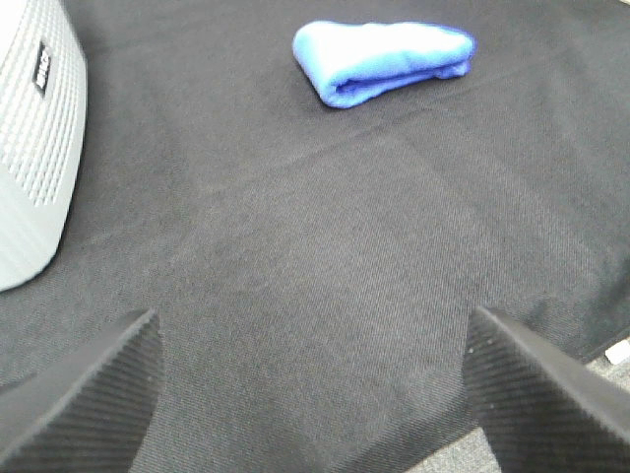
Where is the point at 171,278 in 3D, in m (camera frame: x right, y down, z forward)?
(-0.119, 0.053, 0.411)

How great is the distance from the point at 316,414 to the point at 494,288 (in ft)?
0.57

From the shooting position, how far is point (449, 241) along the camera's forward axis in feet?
1.39

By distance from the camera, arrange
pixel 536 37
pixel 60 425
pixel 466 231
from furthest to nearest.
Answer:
pixel 536 37, pixel 466 231, pixel 60 425

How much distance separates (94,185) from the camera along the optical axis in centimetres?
47.4

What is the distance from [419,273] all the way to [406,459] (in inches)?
5.59

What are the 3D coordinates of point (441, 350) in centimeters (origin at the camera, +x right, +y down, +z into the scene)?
(9.6, 10.2, 36.7)

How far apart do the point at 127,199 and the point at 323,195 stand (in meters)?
0.19

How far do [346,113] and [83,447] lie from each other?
474 millimetres

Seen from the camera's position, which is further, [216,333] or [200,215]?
[200,215]

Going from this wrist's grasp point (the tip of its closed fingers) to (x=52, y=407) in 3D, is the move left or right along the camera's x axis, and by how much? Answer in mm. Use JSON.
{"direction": "left", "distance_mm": 40}

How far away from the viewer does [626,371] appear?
367 millimetres

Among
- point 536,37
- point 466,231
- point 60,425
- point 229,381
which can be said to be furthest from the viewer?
point 536,37

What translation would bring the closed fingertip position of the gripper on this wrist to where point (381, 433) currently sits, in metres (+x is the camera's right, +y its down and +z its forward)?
(0.047, 0.117, 0.213)

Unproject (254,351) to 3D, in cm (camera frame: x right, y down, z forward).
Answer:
(-4.5, 10.4, 37.0)

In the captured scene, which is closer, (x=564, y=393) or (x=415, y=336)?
(x=564, y=393)

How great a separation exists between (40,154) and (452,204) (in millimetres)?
358

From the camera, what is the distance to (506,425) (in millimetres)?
101

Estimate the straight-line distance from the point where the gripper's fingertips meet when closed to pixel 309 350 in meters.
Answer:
0.26

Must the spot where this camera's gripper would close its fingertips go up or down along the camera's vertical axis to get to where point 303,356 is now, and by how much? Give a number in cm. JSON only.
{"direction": "down", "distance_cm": 7.5}

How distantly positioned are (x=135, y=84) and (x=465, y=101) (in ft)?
1.23

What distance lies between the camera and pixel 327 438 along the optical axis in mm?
332

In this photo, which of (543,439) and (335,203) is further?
(335,203)

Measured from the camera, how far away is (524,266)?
408 mm

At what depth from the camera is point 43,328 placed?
0.39 meters

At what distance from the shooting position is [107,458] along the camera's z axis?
92mm

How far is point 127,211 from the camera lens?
1.493ft
